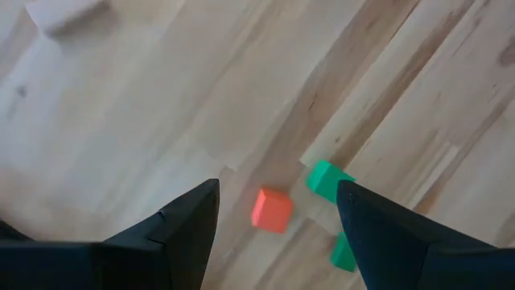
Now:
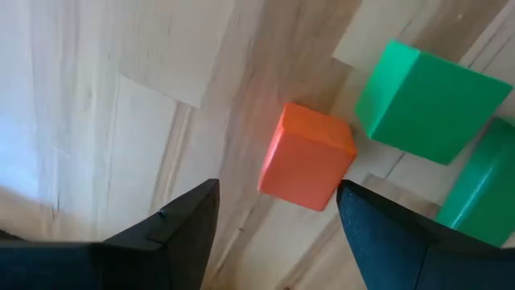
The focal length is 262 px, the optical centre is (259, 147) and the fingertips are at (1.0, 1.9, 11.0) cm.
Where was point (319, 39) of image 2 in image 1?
[294, 152]
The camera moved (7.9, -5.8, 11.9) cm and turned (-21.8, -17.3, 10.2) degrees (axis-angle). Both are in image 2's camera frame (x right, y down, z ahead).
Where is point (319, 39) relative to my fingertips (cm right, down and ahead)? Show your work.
In image 1: (294, 152)
Lens distortion: small
With the camera's turn undone = (294, 152) rotated by (21.8, 17.3, -10.2) degrees = (378, 27)
Shift in x = 378 − 319 = 59 px
Pixels from centre = 378 − 259 = 119 px
Depth = (focal length × move right − pixels from centre × move ahead) / shift = (262 × 7.9 − 119 × 11.9) / 59 = (2069.8 − 1416.1) / 59 = 653.7 / 59 = 11.1 cm
Right of the camera = (x − centre x) × depth / focal length = (319 − 259) × 11.1 / 262 = 2.5 cm
Down from the camera = (y − centre y) × depth / focal length = (39 − 147) × 11.1 / 262 = -4.6 cm
Offset = (right, down, depth) − fingertips = (2.5, -4.6, 11.1) − (1.0, 1.9, 11.0) = (1.5, -6.5, 0.1) cm
Between the fingers? no
